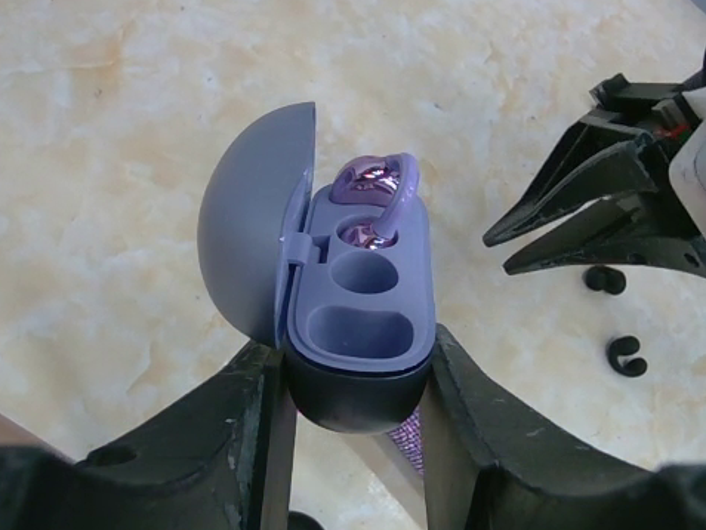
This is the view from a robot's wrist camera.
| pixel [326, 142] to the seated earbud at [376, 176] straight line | 0.27 meters. |
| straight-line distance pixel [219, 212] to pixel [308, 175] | 0.02 meters. |
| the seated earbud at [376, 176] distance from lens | 0.14 meters. |
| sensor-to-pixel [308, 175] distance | 0.12 meters. |
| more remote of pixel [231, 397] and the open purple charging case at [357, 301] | The open purple charging case at [357, 301]. |
